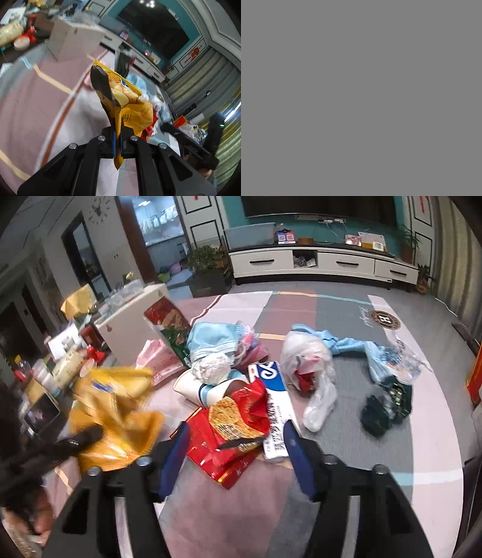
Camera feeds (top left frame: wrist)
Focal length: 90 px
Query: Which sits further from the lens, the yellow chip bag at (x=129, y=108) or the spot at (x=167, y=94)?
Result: the spot at (x=167, y=94)
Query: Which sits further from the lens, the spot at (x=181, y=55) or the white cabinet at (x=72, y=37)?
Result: the spot at (x=181, y=55)
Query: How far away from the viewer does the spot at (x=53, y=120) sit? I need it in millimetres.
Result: about 135 millimetres
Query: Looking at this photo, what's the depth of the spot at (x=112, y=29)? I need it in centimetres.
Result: about 145.4 centimetres
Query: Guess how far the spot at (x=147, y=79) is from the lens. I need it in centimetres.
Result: about 61.6 centimetres
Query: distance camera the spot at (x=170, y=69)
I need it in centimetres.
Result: about 221.3 centimetres
